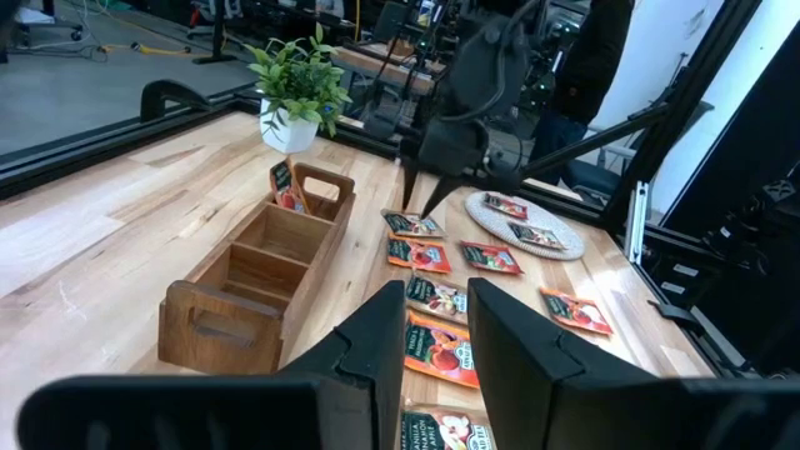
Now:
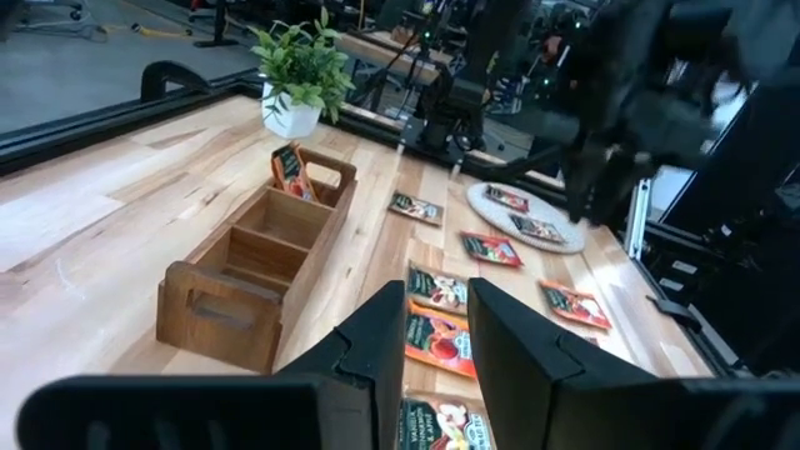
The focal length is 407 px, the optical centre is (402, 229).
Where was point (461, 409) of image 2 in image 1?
[464, 420]
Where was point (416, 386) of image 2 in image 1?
[418, 399]
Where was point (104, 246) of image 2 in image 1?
[105, 266]
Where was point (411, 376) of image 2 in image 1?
[413, 389]
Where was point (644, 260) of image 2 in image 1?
[644, 264]
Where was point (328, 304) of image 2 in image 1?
[328, 319]
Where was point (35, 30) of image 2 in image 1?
[36, 51]
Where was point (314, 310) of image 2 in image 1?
[314, 325]
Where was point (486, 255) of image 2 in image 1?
[486, 264]
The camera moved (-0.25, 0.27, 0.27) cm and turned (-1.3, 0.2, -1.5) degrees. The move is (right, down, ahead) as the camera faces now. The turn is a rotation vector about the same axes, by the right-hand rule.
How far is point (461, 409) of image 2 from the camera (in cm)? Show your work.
In image 1: (464, 420)
Lens distortion: small
With the camera's turn undone = (464, 420) rotated by (1.3, -0.2, 1.5) degrees = (457, 410)
Shift in x = 457 - 461 = -4 px, too small to triangulate
Depth: about 29.1 cm
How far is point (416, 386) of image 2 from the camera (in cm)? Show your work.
In image 1: (418, 399)
Lens distortion: small
With the camera's turn undone = (418, 399) rotated by (1.3, -0.2, 1.5) degrees = (412, 389)
Shift in x = 412 - 416 = -4 px, too small to triangulate
Depth: about 30.1 cm
